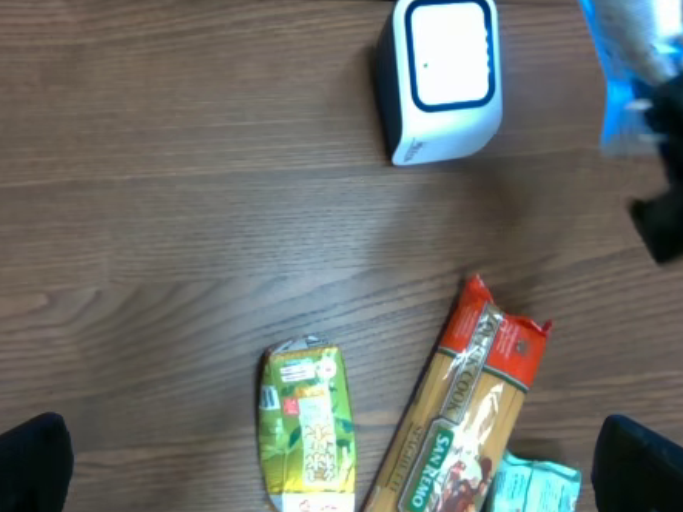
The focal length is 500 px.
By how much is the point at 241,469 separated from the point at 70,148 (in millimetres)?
293

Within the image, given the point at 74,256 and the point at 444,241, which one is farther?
the point at 444,241

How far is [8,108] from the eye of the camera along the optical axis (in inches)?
15.65

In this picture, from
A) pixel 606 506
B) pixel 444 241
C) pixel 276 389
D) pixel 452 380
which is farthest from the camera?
pixel 444 241

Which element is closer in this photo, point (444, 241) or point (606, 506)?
point (606, 506)

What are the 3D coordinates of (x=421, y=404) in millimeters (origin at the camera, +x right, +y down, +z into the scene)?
(65, 122, 409)

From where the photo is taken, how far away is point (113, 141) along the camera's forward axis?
41.0cm

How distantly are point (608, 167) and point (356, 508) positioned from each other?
15.65 inches

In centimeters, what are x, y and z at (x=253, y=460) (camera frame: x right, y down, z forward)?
(-7.0, 16.2, 39.1)

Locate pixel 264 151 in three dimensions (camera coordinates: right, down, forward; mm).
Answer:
(-67, -90, 434)

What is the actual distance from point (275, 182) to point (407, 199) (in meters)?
0.12

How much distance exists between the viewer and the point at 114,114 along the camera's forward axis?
414 millimetres

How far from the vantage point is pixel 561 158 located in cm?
49.1

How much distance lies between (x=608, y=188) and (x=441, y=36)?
0.776 feet

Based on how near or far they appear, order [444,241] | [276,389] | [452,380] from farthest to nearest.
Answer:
[444,241] > [452,380] > [276,389]

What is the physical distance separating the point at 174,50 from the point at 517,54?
32.5cm

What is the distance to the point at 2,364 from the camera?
0.37 m

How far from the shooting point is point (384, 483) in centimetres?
39.4

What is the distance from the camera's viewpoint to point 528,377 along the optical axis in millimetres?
407

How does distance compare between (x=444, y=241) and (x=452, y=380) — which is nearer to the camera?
(x=452, y=380)

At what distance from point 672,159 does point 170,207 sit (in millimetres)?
344

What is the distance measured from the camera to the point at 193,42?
0.44m

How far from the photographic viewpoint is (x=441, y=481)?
14.76 inches
